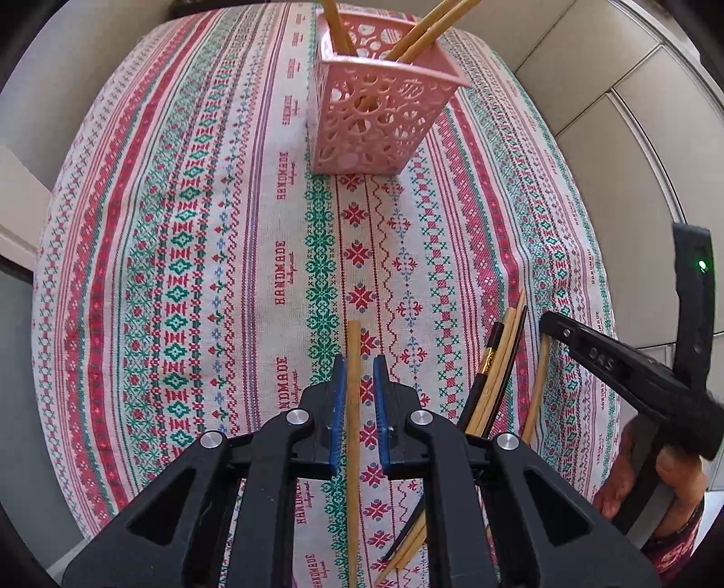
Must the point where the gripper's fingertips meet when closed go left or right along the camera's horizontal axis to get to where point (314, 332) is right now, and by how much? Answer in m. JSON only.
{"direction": "left", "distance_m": 0.028}

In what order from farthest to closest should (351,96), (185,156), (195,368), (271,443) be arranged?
(185,156)
(195,368)
(351,96)
(271,443)

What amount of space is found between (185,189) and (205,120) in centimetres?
7.4

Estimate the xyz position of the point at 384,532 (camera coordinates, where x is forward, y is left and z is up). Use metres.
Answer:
(0.143, -0.016, -0.164)

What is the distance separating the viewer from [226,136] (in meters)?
0.177

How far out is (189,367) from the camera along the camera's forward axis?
0.140 meters

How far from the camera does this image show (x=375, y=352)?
0.170m

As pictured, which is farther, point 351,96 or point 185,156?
point 185,156

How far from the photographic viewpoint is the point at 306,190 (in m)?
0.185

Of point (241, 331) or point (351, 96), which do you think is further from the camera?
point (241, 331)

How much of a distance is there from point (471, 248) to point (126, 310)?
0.841 feet

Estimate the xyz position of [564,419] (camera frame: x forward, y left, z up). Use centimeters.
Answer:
(19.5, -19.3, -11.7)

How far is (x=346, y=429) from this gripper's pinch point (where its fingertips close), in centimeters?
5.3

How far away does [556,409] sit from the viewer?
0.640 ft

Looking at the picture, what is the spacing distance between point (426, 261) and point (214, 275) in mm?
144

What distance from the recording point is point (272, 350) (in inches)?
6.16

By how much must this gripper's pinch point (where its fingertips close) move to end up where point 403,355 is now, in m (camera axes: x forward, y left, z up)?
(0.044, -0.027, -0.003)

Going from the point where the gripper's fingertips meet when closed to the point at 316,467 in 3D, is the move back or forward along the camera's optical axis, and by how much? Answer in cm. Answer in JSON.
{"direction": "back", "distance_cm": 7.1}

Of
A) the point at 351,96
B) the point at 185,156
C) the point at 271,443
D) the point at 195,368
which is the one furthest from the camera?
the point at 185,156

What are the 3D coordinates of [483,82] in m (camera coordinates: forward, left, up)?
(0.282, -0.173, 0.306)

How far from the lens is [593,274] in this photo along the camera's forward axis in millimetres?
245

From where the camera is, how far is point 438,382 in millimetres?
176

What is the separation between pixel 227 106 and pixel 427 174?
18.6cm

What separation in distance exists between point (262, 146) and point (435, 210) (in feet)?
0.469

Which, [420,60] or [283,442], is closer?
[283,442]

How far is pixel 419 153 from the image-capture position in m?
0.216

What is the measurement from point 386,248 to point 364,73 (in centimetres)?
11.5
